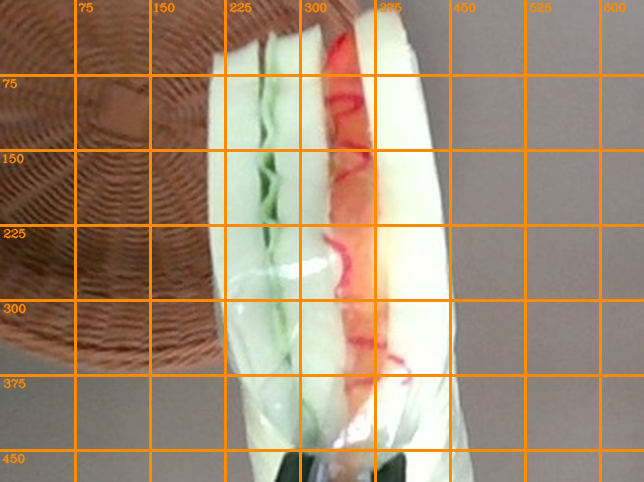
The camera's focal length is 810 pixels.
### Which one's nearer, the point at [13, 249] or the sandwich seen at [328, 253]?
the sandwich seen at [328, 253]

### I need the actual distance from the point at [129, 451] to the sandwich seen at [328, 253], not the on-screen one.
47.6 cm

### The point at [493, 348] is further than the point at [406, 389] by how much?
39.0 cm

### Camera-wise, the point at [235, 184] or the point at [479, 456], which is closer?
the point at [235, 184]

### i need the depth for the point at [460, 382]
55.5 cm

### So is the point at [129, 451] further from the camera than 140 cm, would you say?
no

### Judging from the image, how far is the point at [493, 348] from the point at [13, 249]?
30.9 cm

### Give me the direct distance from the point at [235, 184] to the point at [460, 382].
41.7 cm

